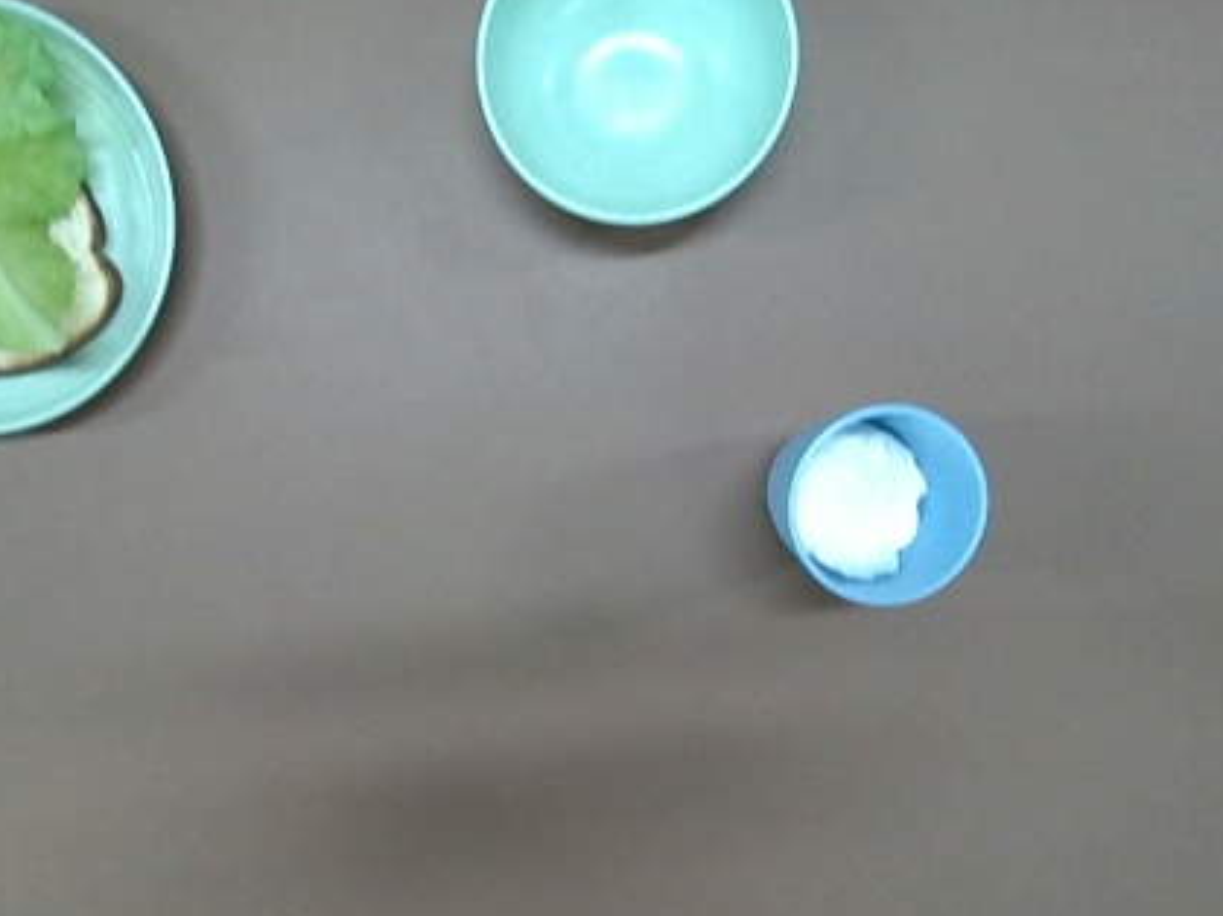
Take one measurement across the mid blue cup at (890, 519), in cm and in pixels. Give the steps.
Real size ≈ 8.9 cm
Edges: (841, 419), (929, 597)
Size in the image = √((929 - 841)² + (597 - 419)²) = 199 px
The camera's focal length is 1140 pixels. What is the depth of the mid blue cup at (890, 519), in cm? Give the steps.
Distance from the camera = focal length · real size / size in the image = 1140 · 8.9 / 199 = 51.0 cm
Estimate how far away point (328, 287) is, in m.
0.540
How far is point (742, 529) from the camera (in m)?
0.548
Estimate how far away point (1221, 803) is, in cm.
55.8
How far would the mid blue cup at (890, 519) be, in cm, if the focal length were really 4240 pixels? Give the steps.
Distance from the camera = focal length · real size / size in the image = 4240 · 8.9 / 199 = 189.6 cm
